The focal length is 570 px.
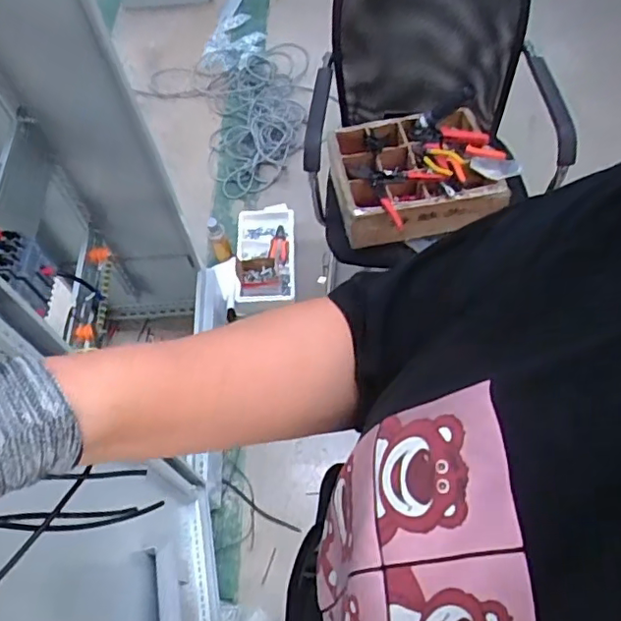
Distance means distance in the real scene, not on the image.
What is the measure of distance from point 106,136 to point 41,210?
0.269 m

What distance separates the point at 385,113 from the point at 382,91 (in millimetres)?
109

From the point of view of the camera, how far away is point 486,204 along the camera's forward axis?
117.0cm

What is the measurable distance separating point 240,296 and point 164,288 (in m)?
0.206

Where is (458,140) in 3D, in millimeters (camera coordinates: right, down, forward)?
(317, -365, 1215)

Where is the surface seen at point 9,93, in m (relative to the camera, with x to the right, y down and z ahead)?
(-0.522, -0.376, 0.984)

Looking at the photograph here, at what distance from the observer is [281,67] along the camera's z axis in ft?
6.890

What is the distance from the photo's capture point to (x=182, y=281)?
1.546 meters

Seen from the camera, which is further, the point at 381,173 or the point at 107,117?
the point at 381,173

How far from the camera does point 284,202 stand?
178.4 centimetres

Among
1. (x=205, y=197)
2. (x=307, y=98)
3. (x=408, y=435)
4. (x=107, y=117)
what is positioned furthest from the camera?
(x=307, y=98)

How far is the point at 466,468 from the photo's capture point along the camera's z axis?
23.2 centimetres

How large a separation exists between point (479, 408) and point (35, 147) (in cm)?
109.8

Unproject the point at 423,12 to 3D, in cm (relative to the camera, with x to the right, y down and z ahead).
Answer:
(22.0, -58.2, 110.8)

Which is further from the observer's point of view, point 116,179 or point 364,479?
point 116,179

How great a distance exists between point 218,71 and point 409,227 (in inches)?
49.78

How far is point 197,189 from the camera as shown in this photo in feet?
5.914

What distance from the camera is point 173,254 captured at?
1.454 meters

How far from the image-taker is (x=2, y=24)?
0.873 meters

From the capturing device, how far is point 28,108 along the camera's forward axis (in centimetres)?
101.1

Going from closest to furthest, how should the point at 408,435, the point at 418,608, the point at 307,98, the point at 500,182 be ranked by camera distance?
the point at 418,608
the point at 408,435
the point at 500,182
the point at 307,98

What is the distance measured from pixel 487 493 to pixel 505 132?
178.9 cm
